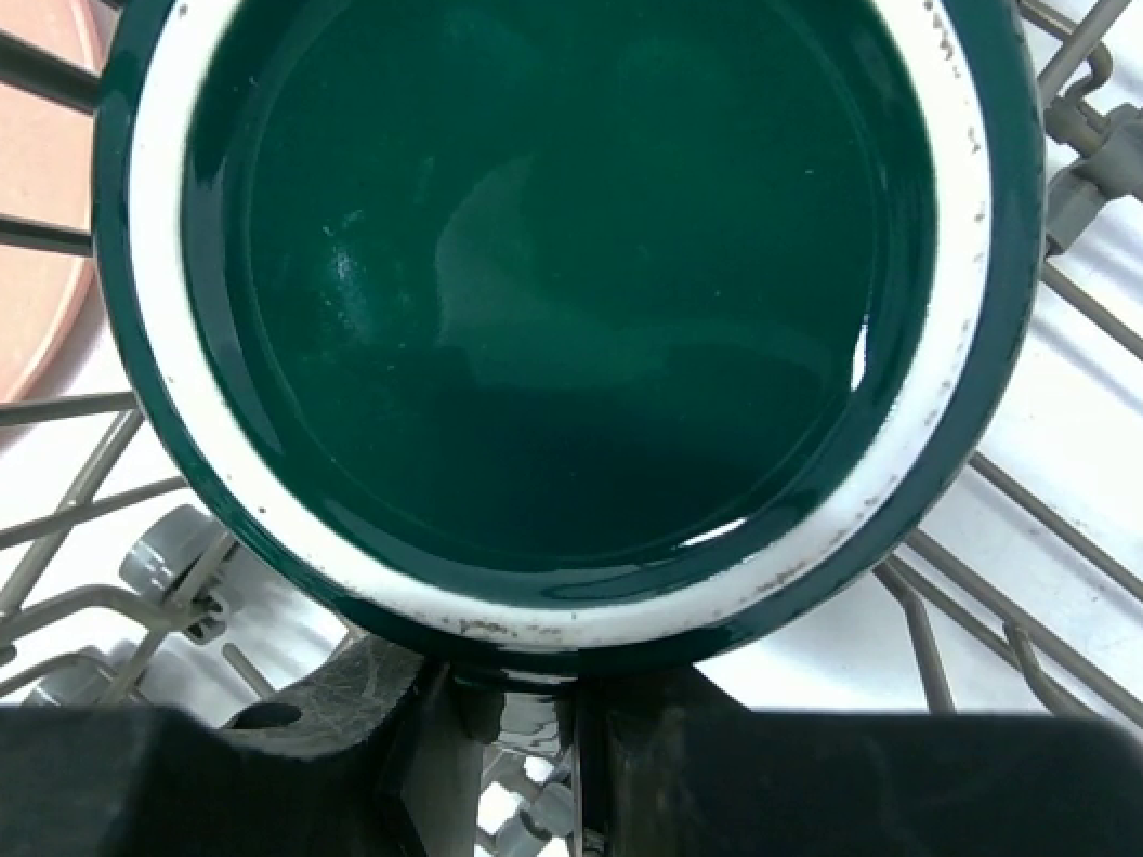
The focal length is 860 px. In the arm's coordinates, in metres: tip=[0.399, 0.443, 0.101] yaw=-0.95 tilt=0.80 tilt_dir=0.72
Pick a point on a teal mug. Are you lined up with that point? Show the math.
Teal mug: pixel (570, 288)
Going straight down, the gripper lands at: (576, 504)
Gap right in the picture ~ 0.013 m
Gap up in the picture ~ 0.041 m
Picture right, in the arm's axes = (cos(yaw), sin(yaw)) = (cos(-0.95), sin(-0.95)) = (0.582, -0.813)
Picture up, in the arm's axes = (-sin(yaw), cos(yaw)) = (0.813, 0.582)
Move = gap right * picture right + gap up * picture up = 0.013 * (0.582, -0.813) + 0.041 * (0.813, 0.582) = (0.041, 0.013) m
Goal = tip + move = (0.399, 0.443) + (0.041, 0.013) = (0.440, 0.456) m
Distance to move = sqrt(0.041**2 + 0.013**2) = 0.043 m
Lined up (within 0.02 m)? 0.043 >= 0.02, so no
